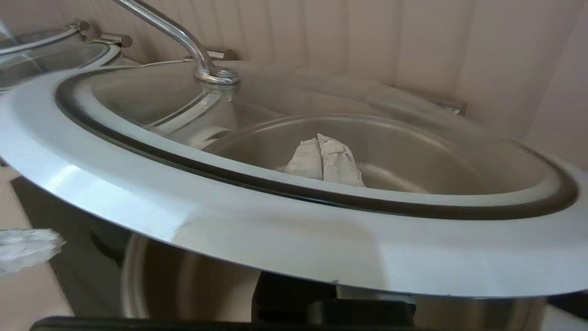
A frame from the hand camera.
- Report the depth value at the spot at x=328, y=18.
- 0.411 m.
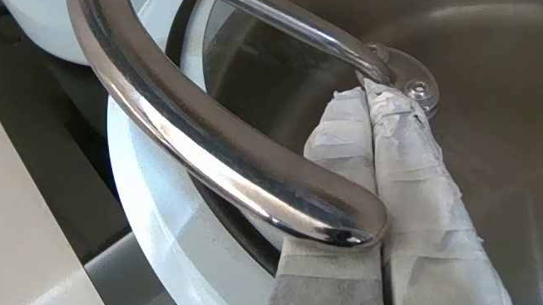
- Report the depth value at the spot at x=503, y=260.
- 0.245 m.
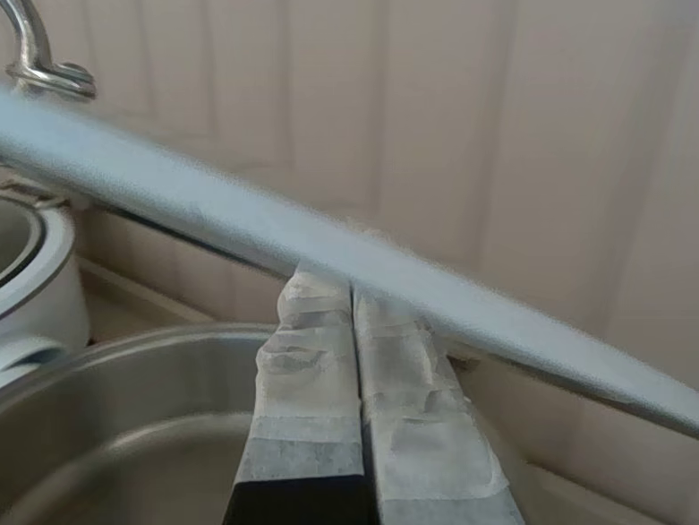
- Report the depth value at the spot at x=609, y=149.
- 0.316 m.
